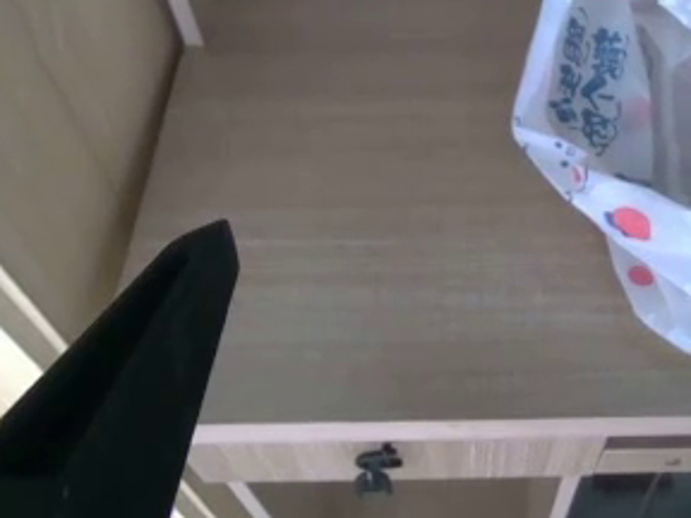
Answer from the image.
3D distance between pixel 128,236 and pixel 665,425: 15.7 inches
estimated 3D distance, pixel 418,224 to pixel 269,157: 5.0 inches
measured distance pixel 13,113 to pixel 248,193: 6.4 inches
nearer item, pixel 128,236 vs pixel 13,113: pixel 13,113
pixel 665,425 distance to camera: 17.9 inches
